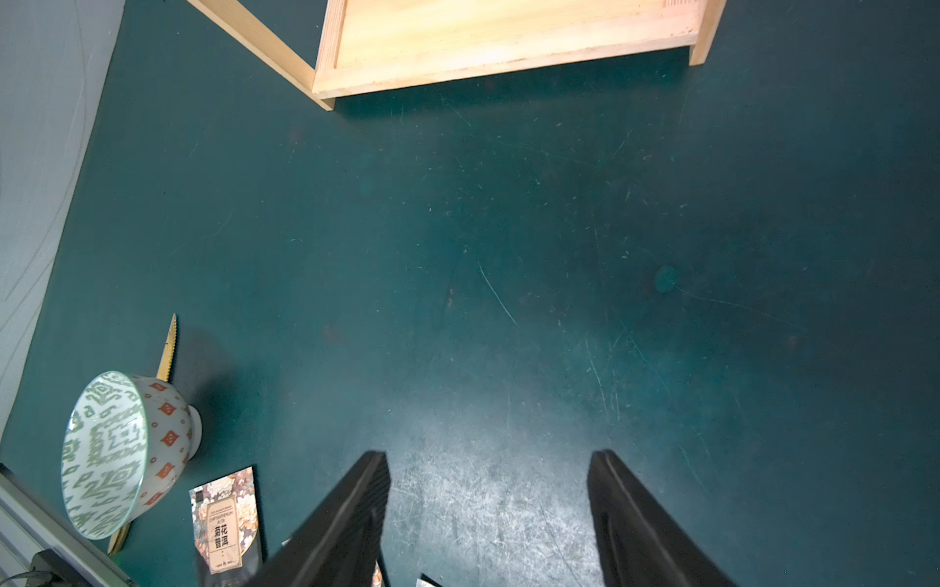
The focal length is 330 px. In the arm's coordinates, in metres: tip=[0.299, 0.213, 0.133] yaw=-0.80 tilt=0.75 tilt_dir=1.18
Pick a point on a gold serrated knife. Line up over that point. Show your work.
Gold serrated knife: pixel (168, 350)
Where the gripper would land: (548, 413)
Offset right in the image: about -0.387 m
Offset up in the image: about 0.036 m
Image right, in the arm's axes = (cos(yaw), sin(yaw)) = (cos(-0.80), sin(-0.80)) = (0.697, -0.717)
Image up, in the arm's axes = (-sin(yaw), cos(yaw)) = (0.717, 0.697)
Move = offset right * image right + offset up * image up = -0.387 * (0.697, -0.717) + 0.036 * (0.717, 0.697) = (-0.244, 0.303) m
Target = tip + move = (0.299, 0.213) + (-0.244, 0.303) = (0.055, 0.516) m
Length of the move = sqrt((-0.244)^2 + 0.303^2) = 0.389 m
Lined up before moving (within 0.02 m)? 0.389 >= 0.02, so no
